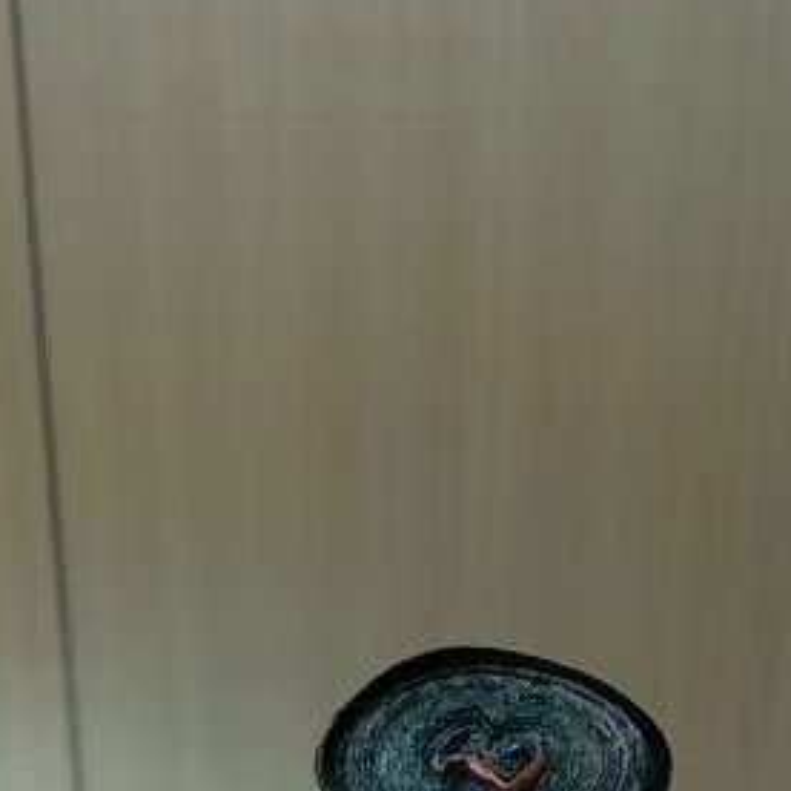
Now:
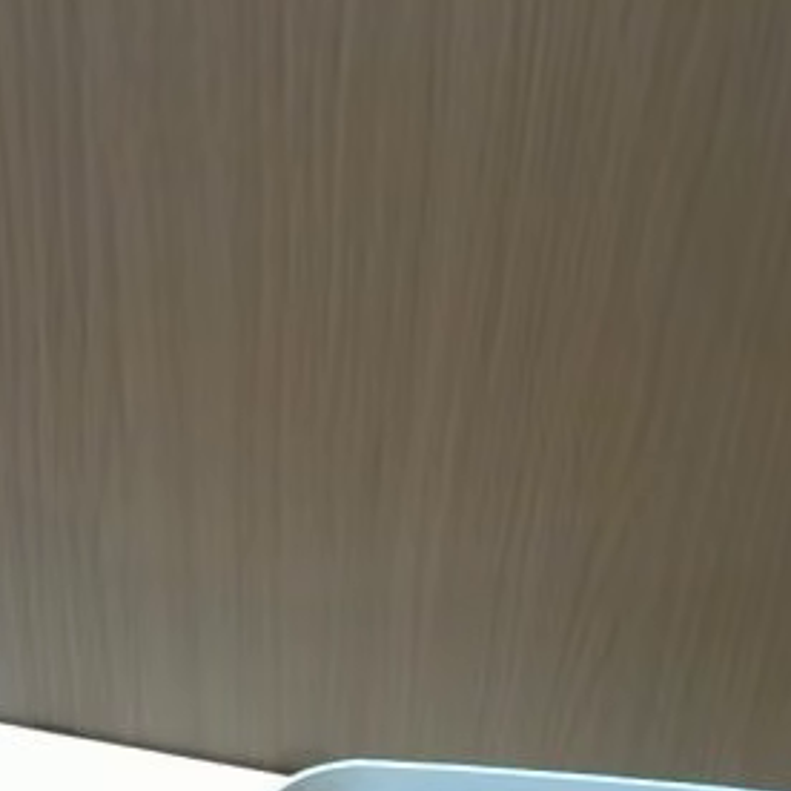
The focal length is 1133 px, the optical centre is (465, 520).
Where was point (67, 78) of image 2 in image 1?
[786, 557]
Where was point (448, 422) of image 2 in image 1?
out of view
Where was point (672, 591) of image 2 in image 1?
out of view
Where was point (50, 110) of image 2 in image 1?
[769, 578]
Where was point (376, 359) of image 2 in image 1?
out of view
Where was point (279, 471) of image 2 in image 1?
out of view
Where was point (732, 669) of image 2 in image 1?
out of view
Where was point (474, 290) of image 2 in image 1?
out of view
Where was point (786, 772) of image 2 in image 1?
out of view
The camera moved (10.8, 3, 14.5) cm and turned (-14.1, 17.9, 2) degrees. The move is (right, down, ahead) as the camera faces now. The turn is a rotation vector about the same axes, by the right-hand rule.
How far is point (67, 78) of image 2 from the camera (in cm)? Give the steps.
Match in image 1: (786, 557)
Lens distortion: small
Corrected for the turn = (786, 557) rotated by (14.1, -17.9, -2) degrees = (421, 271)
Parallax in x = 421 - 67 = 354 px
Pixels from centre = 421 - 465 = -44 px
Depth = (focal length * move right - pixels from centre * move ahead) / parallax = (1133 * 10.8 - (-44) * 14.5) / 354 = (12236.4 - (-638)) / 354 = 12874.4 / 354 = 36.4 cm
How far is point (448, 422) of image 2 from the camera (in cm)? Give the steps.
Match in image 1: out of view, so can't triangulate
Depth by eye ~ 38.9 cm
